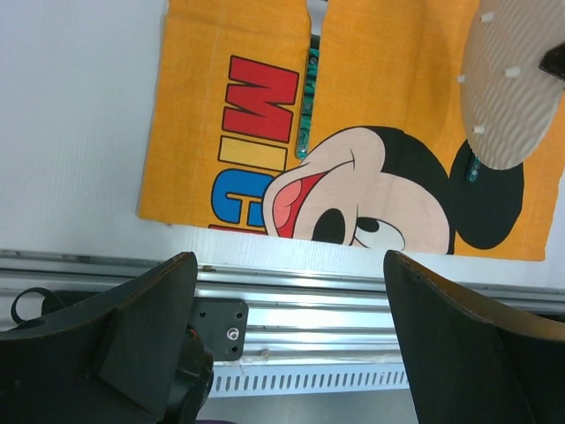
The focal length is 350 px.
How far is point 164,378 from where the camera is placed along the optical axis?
0.11m

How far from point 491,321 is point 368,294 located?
1.255 ft

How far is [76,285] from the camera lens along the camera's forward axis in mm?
335

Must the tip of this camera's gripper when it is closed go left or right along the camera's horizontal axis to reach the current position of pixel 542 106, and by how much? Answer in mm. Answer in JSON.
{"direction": "right", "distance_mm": 205}

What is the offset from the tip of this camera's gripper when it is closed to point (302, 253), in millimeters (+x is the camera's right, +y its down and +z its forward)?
(17, 28, 254)

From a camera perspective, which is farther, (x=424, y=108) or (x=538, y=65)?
(x=424, y=108)

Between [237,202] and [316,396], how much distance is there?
0.27 metres

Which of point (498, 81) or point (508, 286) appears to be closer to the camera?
point (498, 81)

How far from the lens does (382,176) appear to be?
415 millimetres

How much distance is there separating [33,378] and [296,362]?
0.40m

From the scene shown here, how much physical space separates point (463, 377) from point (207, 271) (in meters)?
0.32

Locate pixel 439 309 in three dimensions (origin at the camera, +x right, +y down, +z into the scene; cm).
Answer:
(4.1, 2.6, 9.2)

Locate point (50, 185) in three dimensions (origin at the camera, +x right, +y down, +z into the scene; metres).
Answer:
(-0.221, -0.026, 0.319)

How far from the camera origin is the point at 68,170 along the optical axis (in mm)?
321

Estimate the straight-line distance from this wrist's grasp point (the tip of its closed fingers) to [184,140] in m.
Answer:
0.24

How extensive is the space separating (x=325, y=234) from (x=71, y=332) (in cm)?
35.2

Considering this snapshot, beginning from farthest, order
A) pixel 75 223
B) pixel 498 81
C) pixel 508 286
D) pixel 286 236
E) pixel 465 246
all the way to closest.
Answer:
pixel 508 286 > pixel 465 246 > pixel 286 236 > pixel 75 223 > pixel 498 81

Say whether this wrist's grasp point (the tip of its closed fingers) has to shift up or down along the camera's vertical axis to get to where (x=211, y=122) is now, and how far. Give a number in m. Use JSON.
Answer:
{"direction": "up", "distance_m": 0.111}

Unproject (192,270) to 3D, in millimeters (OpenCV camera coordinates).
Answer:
(-39, 24, 142)

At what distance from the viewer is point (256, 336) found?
40.3cm

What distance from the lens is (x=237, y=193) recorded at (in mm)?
369

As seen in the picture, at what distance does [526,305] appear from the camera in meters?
0.52

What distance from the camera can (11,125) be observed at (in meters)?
0.30

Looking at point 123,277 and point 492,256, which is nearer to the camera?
point 123,277

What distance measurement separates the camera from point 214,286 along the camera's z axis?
381 mm

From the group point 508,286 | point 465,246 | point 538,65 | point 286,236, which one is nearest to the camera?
point 538,65

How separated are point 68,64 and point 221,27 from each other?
144mm
